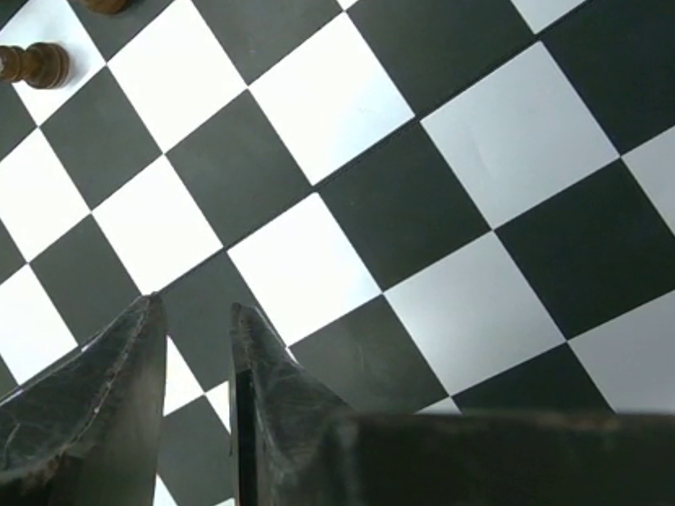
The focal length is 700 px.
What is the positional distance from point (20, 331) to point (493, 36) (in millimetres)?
191

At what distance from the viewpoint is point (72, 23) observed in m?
0.22

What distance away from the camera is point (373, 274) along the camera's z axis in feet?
0.69

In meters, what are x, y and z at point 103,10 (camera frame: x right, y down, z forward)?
(-0.073, -0.076, 0.208)

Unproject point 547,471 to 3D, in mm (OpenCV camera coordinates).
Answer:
(10, 10, 35)

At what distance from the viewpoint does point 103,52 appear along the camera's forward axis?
0.22 m

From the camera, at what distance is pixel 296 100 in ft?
0.67

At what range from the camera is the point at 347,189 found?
0.676 ft

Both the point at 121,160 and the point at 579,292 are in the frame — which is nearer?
the point at 579,292

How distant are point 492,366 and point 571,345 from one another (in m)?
0.02

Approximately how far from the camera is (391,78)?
196 mm

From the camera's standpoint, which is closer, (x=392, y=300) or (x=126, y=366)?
(x=126, y=366)

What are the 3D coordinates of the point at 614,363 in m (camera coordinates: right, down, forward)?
(0.071, 0.029, 0.198)

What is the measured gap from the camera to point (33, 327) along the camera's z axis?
0.25m

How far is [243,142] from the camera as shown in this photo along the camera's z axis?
0.692ft

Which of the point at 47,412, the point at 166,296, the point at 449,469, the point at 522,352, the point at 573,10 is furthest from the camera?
the point at 166,296

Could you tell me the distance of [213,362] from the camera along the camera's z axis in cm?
22.9

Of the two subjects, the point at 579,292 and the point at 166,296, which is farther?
the point at 166,296

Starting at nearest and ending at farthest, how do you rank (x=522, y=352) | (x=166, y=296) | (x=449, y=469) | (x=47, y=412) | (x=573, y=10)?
(x=449, y=469) → (x=47, y=412) → (x=573, y=10) → (x=522, y=352) → (x=166, y=296)

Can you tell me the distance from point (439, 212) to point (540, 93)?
0.131ft

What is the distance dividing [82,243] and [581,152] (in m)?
0.16

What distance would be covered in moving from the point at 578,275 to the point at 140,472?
12.8cm

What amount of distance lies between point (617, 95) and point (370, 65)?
0.06 metres
